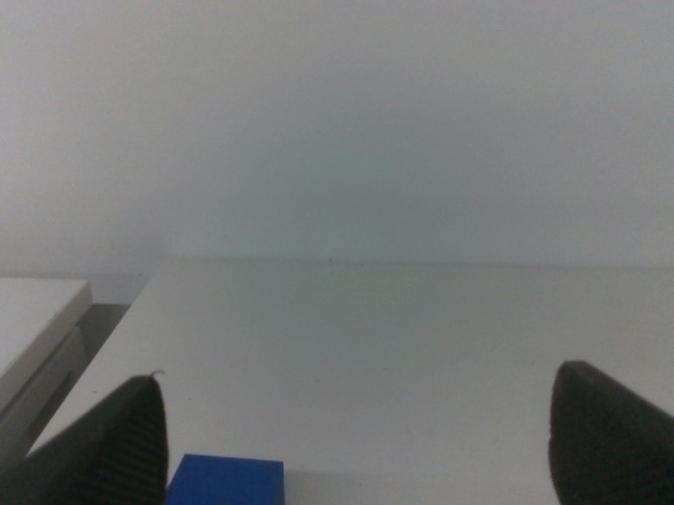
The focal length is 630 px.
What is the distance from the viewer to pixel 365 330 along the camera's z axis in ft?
1.760

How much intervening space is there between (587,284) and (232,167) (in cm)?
36.3

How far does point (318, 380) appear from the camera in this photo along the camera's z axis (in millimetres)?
470

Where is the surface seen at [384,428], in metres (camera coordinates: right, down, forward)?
(0.031, 0.116, 0.419)

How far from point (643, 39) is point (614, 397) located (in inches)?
21.55

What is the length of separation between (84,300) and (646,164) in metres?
0.547

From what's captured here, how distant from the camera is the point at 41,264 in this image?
68.5 cm

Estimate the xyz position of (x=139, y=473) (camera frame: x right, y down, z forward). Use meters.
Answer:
(-0.032, 0.036, 0.103)

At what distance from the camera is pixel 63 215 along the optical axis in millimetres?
657

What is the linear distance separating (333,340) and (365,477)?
158 millimetres

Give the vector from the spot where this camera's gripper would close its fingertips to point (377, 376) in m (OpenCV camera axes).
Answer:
(0.025, 0.064, 0.355)

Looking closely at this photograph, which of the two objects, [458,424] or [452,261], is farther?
[452,261]

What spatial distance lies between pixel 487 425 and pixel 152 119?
0.412 m

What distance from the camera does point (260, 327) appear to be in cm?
54.0

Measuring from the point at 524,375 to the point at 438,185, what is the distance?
218 millimetres

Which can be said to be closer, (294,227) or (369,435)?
(369,435)

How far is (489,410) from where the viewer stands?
0.437 meters

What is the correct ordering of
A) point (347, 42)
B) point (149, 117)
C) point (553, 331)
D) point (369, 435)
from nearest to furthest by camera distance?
point (369, 435)
point (553, 331)
point (347, 42)
point (149, 117)

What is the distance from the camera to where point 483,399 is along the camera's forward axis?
1.466 ft

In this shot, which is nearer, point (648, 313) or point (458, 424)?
point (458, 424)

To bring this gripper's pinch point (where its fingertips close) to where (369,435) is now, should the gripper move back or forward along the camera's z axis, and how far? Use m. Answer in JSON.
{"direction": "forward", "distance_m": 0.294}

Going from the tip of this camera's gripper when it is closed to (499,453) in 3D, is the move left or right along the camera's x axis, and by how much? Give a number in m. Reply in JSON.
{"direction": "right", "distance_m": 0.096}

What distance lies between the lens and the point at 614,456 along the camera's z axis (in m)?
0.095

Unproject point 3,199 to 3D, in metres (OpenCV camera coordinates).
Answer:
(-0.339, -0.054, 0.654)

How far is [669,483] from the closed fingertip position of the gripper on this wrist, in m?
0.053

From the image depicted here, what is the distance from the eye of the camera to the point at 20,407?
1.614ft

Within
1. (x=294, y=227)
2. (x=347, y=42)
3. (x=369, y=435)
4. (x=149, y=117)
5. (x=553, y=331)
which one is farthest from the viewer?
(x=294, y=227)
